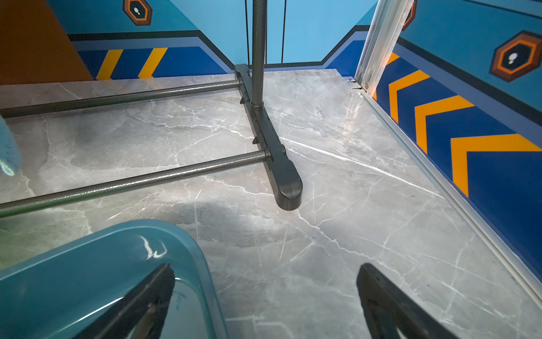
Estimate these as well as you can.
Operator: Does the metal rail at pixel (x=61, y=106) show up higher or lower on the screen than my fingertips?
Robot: higher
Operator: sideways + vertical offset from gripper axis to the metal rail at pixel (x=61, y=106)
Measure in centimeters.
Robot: 34.1 to the left; 2.9 up
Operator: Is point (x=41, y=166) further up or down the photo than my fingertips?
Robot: up
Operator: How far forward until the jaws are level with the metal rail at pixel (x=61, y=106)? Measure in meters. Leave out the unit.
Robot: 0.255
